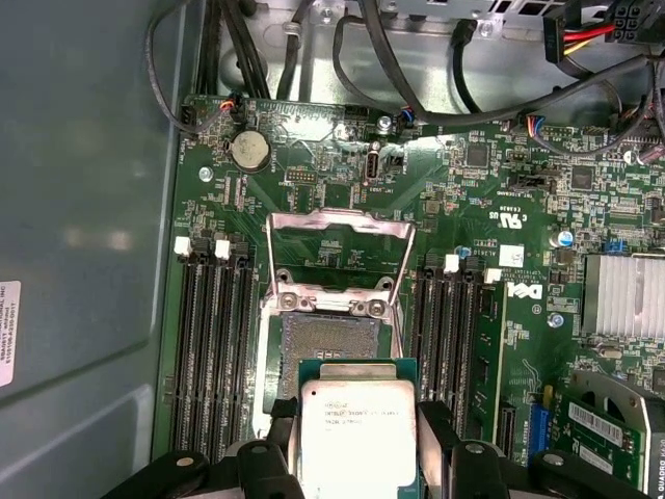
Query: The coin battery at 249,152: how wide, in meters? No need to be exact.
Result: 0.02
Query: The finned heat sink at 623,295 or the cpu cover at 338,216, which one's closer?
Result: cpu cover
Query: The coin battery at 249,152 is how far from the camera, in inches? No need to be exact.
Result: 9
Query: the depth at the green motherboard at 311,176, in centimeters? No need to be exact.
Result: 22
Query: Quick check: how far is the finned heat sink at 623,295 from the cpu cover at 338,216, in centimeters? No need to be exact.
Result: 16
